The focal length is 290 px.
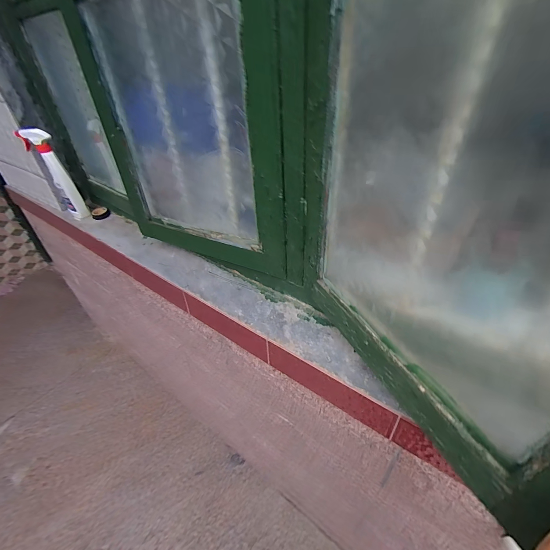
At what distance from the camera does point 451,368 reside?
1.454ft

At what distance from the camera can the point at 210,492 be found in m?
1.144

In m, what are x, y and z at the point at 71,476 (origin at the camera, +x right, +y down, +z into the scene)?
(-0.866, 0.859, 1.253)

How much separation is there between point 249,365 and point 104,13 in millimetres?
652

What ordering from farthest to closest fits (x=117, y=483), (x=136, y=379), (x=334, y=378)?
(x=136, y=379) → (x=117, y=483) → (x=334, y=378)

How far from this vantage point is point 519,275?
1.186 ft

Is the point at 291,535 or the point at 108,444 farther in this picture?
the point at 108,444

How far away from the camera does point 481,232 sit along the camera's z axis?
375mm

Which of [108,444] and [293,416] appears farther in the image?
[108,444]

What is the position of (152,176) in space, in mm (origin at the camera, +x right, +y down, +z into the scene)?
(-263, -214, 623)

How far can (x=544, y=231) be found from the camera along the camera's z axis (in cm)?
32.6

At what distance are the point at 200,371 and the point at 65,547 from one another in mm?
865

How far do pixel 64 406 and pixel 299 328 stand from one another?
1602 mm

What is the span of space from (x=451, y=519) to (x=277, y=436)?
40.3 cm

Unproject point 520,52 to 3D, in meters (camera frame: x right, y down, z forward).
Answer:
(0.234, -0.212, 0.263)

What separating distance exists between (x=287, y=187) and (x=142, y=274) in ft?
1.520

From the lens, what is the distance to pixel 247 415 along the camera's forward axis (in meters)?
0.831

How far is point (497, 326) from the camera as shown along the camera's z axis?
39.5cm

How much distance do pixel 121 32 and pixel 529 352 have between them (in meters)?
0.751

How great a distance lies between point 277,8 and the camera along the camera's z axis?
12.47 inches

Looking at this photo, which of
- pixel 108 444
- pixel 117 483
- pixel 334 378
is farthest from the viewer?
pixel 108 444

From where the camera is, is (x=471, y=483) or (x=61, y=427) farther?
(x=61, y=427)

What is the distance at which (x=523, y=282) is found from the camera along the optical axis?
0.360 meters
